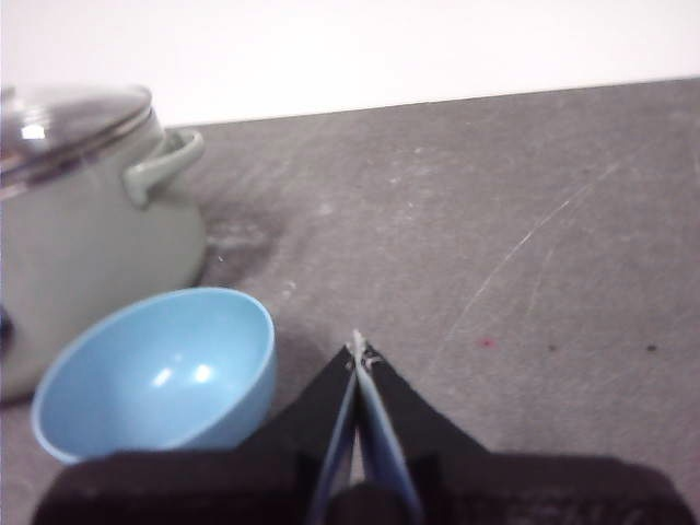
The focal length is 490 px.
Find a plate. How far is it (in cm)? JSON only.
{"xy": [160, 371], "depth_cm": 29.8}
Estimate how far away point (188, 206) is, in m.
0.371
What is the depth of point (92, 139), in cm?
29.6
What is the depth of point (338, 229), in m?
0.459
